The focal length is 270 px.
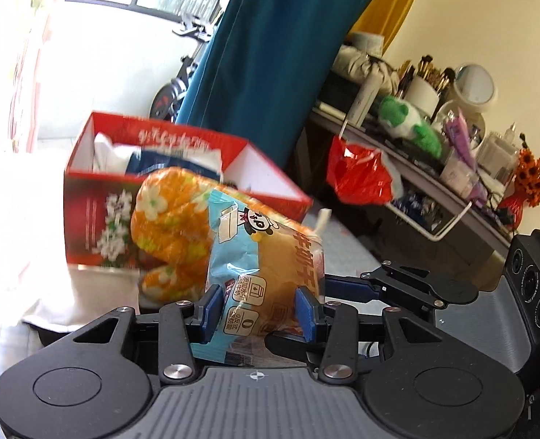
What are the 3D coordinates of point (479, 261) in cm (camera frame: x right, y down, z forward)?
(78.3, 14.8, 78.3)

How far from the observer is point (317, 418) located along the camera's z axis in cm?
4.4

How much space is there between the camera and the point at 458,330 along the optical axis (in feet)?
0.441

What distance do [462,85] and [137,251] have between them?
1112 millimetres

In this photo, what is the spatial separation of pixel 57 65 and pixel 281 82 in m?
1.717

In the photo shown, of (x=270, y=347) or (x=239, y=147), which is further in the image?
(x=239, y=147)

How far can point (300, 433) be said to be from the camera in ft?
0.131

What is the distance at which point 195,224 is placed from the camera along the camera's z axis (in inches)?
10.20

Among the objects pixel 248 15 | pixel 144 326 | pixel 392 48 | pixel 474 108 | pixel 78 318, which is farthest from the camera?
pixel 392 48

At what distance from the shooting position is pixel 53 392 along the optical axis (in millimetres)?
38

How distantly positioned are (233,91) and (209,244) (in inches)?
16.02

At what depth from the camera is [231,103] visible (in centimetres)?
56.1

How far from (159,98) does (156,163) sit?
165.1cm

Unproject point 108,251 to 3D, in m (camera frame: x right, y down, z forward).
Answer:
(-0.180, 0.034, 0.265)

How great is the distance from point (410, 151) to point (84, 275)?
0.725 meters

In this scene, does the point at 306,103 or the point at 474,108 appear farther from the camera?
the point at 474,108

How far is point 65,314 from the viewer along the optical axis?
0.206 metres

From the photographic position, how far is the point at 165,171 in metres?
0.231

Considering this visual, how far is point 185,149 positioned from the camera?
1.524 ft

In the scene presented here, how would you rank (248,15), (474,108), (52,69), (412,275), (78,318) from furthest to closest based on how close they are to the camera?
(52,69)
(474,108)
(248,15)
(78,318)
(412,275)

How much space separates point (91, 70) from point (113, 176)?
187.8 cm

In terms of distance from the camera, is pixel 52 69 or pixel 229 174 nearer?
pixel 229 174

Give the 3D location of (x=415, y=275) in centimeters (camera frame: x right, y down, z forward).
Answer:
(11.6, 4.4, 19.1)
